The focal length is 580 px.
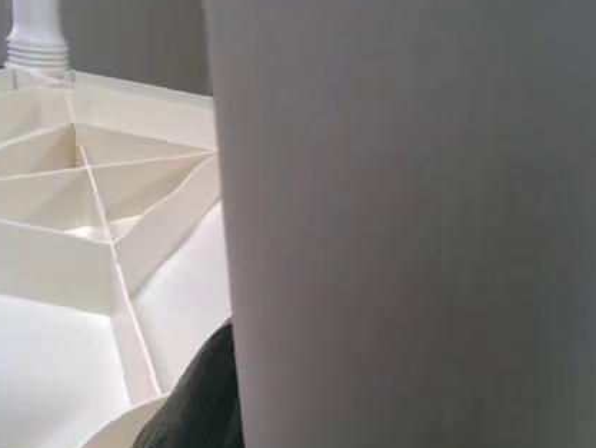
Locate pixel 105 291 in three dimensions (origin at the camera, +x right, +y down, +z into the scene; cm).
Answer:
(-9.2, 3.3, 28.4)

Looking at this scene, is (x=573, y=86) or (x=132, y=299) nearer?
(x=573, y=86)

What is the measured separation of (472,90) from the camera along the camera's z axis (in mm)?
44

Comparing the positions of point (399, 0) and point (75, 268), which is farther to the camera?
point (75, 268)

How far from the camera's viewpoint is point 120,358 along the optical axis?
0.799 feet

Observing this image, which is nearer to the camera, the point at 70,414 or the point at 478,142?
the point at 478,142

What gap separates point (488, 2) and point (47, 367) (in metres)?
0.23

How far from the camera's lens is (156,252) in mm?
334

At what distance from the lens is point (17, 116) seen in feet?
1.66

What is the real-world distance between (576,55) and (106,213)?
36.2 cm

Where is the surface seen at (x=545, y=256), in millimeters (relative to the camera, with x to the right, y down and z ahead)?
(21, 3, 47)

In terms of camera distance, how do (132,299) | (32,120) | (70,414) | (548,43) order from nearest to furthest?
(548,43) < (70,414) < (132,299) < (32,120)

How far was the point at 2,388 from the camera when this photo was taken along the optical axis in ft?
0.71

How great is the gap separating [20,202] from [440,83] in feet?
1.18

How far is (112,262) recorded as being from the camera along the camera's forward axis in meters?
0.29

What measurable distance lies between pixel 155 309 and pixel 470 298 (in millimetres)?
248

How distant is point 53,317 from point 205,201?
16.6 cm

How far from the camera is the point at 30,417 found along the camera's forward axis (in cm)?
20.3

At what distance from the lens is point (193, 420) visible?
0.06 m

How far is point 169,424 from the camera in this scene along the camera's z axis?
63mm

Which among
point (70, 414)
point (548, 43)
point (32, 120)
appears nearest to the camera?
point (548, 43)

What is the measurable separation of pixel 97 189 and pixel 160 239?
0.07m

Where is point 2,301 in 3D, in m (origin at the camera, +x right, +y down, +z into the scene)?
(-0.133, 0.035, 0.270)
